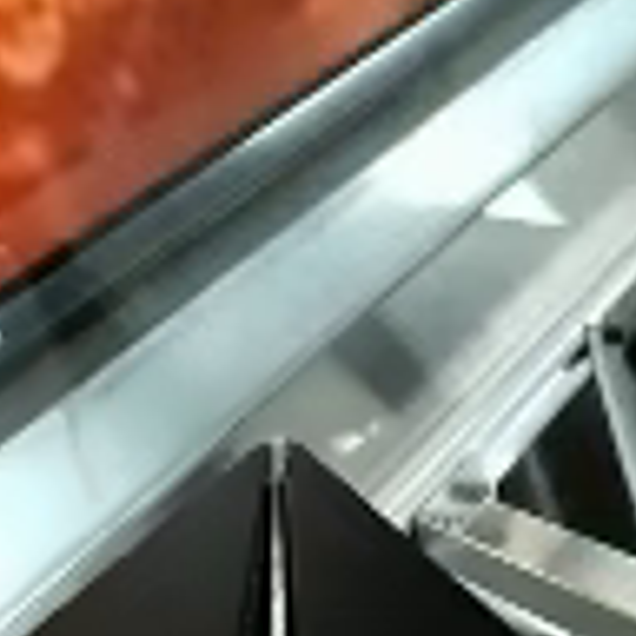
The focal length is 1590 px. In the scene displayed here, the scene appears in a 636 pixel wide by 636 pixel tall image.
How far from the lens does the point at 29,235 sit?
42.0 centimetres

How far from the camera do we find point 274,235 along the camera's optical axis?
486 millimetres

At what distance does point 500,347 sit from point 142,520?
0.18 metres

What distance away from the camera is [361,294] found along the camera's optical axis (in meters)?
0.51

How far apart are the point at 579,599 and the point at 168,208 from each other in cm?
16.3

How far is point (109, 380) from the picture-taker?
0.43m

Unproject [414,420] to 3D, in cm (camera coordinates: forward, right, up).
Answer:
(53.3, 3.2, -3.4)

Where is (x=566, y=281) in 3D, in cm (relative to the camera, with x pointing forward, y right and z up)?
(60.7, 9.4, 1.4)

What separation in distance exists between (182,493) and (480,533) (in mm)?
106

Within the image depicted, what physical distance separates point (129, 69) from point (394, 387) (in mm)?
147

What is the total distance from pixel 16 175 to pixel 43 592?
10.9cm

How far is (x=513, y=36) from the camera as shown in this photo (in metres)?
0.60

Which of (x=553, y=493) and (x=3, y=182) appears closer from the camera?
(x=3, y=182)

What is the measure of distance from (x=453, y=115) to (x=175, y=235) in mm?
140

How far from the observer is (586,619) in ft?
1.51

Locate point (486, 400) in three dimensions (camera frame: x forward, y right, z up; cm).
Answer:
(55.5, 5.8, -2.9)

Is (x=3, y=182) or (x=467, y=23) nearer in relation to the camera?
(x=3, y=182)

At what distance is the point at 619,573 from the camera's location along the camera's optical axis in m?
0.47

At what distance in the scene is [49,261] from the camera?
1.395ft

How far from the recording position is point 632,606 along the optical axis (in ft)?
1.48
